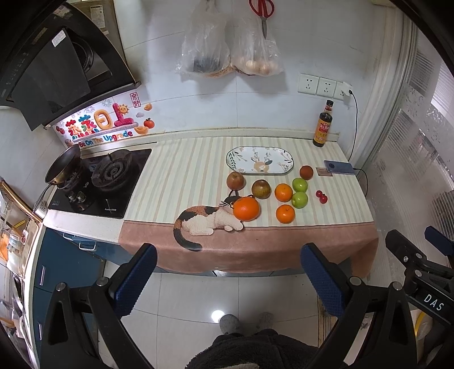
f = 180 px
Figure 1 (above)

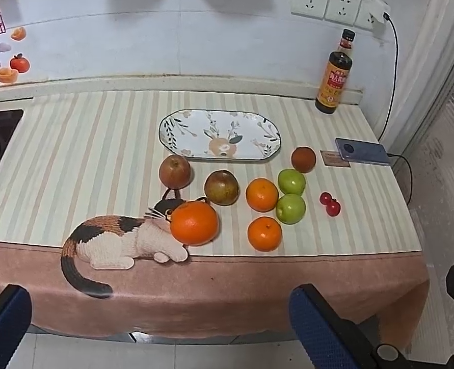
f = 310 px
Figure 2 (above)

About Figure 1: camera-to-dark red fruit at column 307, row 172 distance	617 mm.
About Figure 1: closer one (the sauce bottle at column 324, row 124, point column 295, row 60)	Point column 295, row 60.
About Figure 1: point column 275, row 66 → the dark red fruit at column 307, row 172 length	412 mm.
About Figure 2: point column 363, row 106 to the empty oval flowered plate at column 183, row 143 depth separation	218 mm.
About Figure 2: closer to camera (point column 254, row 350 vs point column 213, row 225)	Point column 213, row 225.
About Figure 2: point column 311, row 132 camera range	785 mm.
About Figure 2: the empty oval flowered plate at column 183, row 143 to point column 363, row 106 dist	599 mm.
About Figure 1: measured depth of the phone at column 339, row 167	671 mm.
